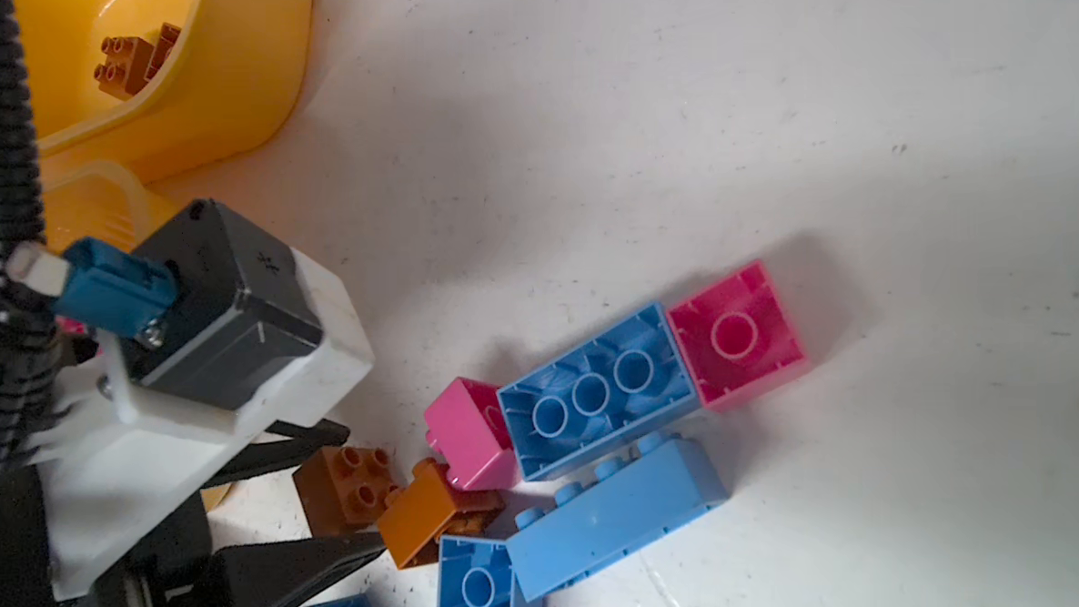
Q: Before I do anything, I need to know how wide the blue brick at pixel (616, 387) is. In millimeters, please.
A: Around 35 millimeters across.
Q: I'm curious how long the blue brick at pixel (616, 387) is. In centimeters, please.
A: Estimated 6.2 centimeters.
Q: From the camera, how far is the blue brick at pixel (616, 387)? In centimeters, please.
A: Close to 19.9 centimeters.
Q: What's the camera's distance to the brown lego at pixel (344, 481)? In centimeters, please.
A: That's 23.8 centimeters.
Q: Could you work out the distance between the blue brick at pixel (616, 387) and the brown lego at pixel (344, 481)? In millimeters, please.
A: Straight line: 115 millimeters.
